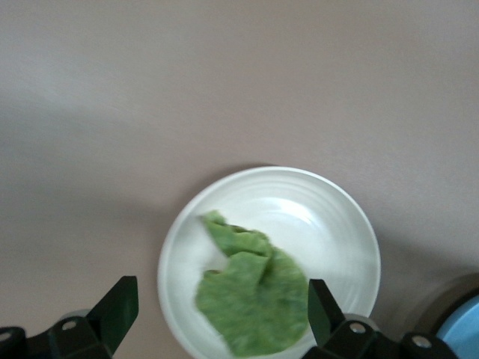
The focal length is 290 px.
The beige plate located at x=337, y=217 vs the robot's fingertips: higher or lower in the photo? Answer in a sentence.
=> The beige plate located at x=337, y=217 is higher in the photo.
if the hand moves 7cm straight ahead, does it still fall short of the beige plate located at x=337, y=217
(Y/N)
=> Y
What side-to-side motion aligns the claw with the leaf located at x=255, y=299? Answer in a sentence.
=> Measured sideways from the fingers, the position of the leaf located at x=255, y=299 is 2.3cm to the right.
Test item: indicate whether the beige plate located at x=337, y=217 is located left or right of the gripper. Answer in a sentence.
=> To line up with the beige plate located at x=337, y=217, the gripper must shift right.
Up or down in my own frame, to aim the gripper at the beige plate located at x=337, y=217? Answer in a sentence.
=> In the gripper's own frame, the vertical direction toward the beige plate located at x=337, y=217 is up.
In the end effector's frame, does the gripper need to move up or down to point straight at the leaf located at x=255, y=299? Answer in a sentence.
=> For pointing at the leaf located at x=255, y=299, the required vertical shift in the tool frame is down.
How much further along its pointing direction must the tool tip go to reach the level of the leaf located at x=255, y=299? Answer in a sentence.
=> The gripper's remaining advance to be level with the leaf located at x=255, y=299 is 9.5cm.
